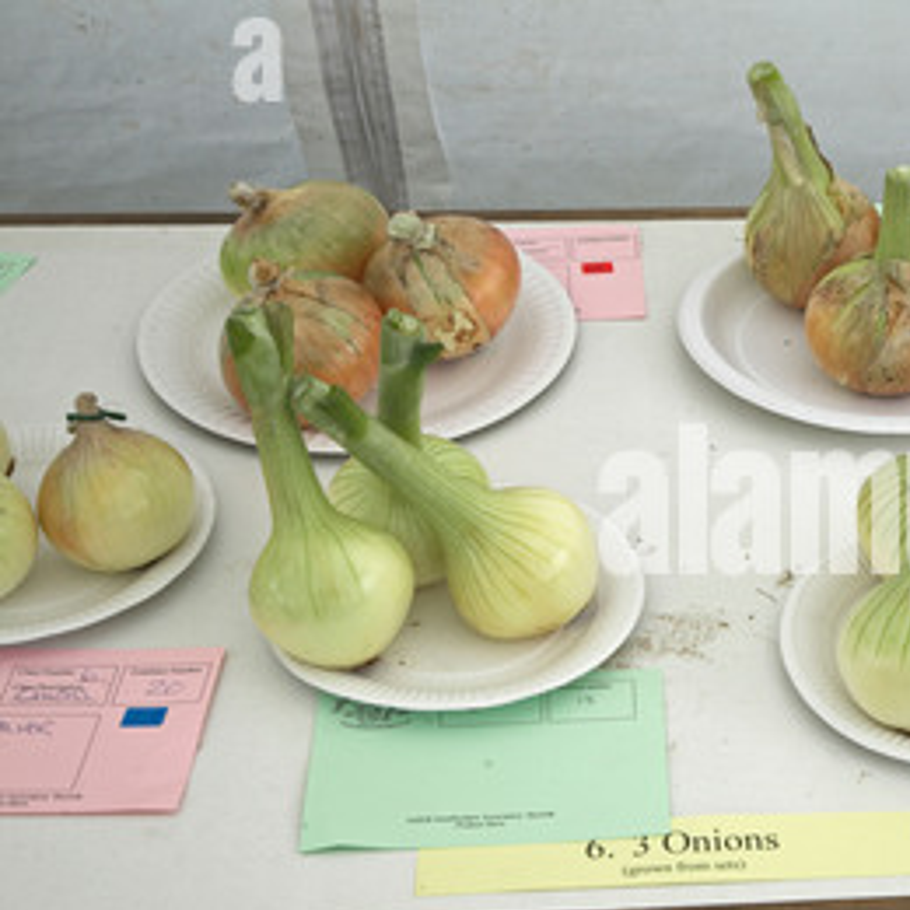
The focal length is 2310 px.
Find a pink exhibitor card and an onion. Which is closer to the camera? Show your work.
Pink exhibitor card: at (593, 267), depth ≈ 128.6 cm
Onion: at (309, 540), depth ≈ 95.9 cm
Comparison: 95.9 < 128.6
Answer: onion
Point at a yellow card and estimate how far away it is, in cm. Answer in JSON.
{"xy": [691, 855], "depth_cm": 95.0}
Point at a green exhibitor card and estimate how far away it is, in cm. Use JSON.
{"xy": [491, 768], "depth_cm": 98.0}
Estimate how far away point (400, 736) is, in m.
0.99
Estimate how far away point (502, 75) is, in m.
1.59
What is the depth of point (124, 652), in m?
1.02
